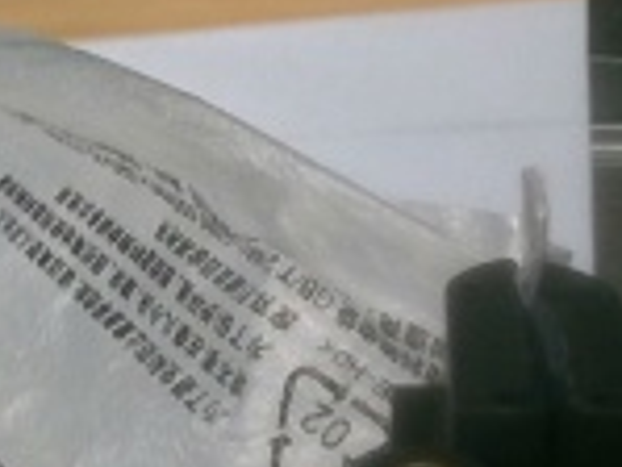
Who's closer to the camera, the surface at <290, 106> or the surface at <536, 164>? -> the surface at <536, 164>
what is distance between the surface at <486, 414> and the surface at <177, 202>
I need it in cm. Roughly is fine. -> roughly 12cm
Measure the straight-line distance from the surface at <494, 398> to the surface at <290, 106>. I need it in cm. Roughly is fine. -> roughly 16cm
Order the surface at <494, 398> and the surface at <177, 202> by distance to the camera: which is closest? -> the surface at <494, 398>
